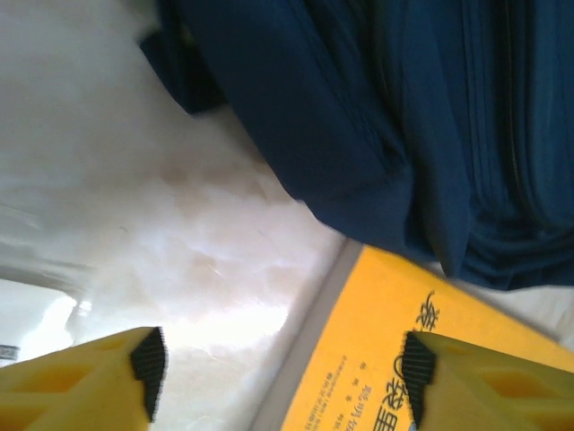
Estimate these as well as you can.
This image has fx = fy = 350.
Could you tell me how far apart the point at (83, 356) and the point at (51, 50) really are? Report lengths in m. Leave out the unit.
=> 0.101
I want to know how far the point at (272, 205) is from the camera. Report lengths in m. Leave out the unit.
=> 0.154
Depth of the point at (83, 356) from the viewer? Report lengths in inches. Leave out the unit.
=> 2.9
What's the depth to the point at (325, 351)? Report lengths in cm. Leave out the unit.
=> 16.2
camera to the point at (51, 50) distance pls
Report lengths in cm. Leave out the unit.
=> 11.6
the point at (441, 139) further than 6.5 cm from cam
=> yes
